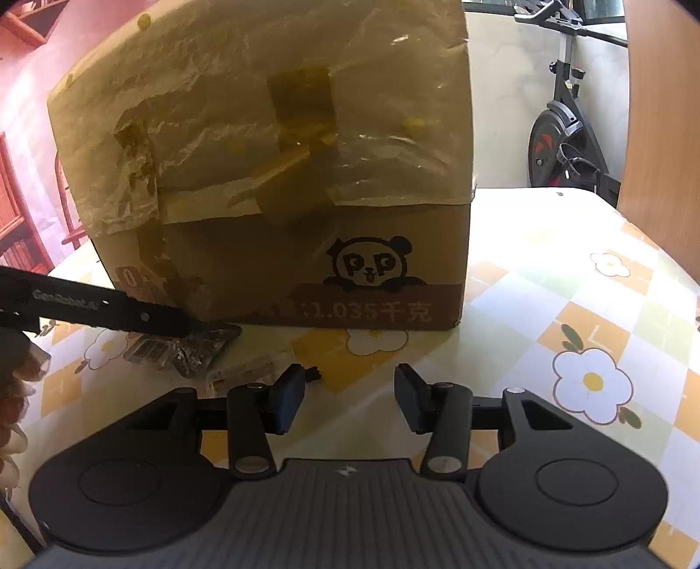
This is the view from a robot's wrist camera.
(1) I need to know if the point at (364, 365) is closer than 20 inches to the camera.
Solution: yes
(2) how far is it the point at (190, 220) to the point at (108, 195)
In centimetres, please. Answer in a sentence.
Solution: In the real scene, the point at (190, 220) and the point at (108, 195) are separated by 8.6 centimetres, point to point.
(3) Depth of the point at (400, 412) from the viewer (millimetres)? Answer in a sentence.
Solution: From where the picture was taken, the point at (400, 412) is about 154 millimetres away.
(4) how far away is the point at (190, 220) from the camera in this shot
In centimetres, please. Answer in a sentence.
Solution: The point at (190, 220) sits 16.4 centimetres from the camera.
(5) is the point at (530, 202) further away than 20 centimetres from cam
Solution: yes
